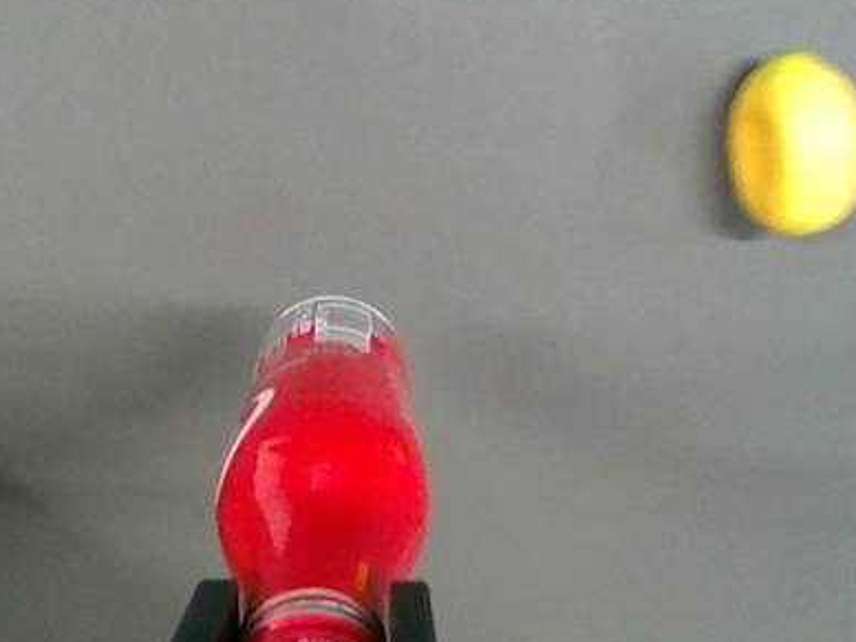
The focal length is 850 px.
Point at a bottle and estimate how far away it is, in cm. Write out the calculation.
Location: (323, 490)
Edges: (223, 549), (420, 549)
Span in the image = 420 − 223 = 197 px
Physical span ≈ 4.2 cm
Depth = focal length × physical span / span in the image = 850 × 4.2 / 197 = 18.1 cm
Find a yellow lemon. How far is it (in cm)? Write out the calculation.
Location: (797, 155)
Edges: (797, 54), (797, 234)
Span in the image = 234 − 54 = 180 px
Physical span ≈ 8.3 cm
Depth = focal length × physical span / span in the image = 850 × 8.3 / 180 = 39.2 cm
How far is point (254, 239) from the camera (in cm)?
42.6
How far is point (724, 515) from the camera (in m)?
0.495
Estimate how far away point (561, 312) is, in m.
0.449
